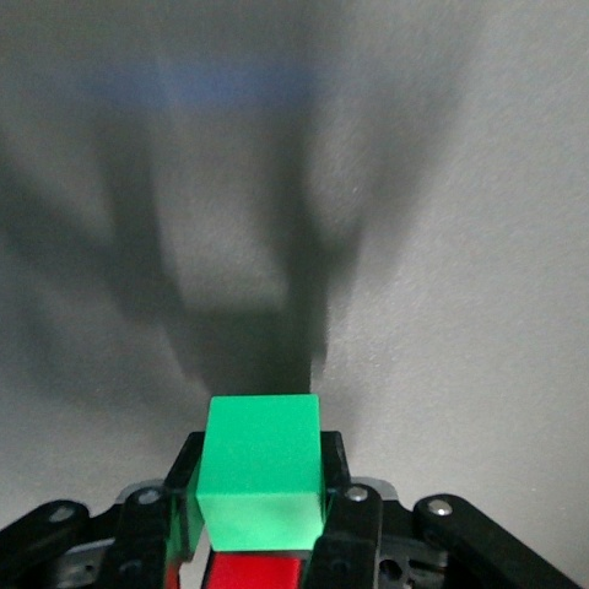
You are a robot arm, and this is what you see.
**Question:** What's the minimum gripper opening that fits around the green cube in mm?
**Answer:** 33 mm.

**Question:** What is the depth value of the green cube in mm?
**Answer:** 128 mm.

